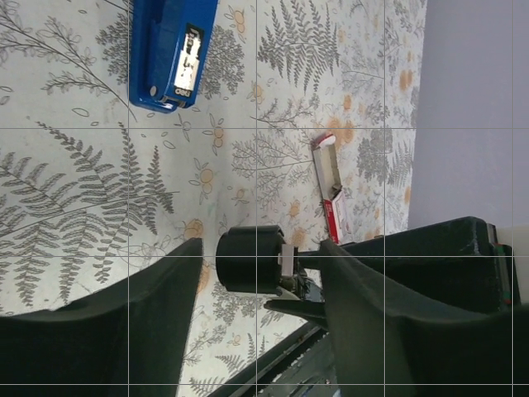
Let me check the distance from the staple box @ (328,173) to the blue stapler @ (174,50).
approx. 26.4 centimeters
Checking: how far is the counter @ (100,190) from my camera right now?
approx. 19.2 centimeters
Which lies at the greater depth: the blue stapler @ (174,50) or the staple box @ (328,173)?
the staple box
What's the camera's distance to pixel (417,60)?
approx. 63.9 centimeters
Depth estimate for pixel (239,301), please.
approx. 30.4 centimeters
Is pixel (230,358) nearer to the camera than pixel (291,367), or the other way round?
pixel (230,358)
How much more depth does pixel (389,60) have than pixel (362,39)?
approx. 8.5 centimeters
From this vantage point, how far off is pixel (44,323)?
approx. 4.3 centimeters
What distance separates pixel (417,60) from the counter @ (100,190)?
approx. 66.3 centimeters
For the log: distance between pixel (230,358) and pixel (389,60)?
approx. 50.1 centimeters
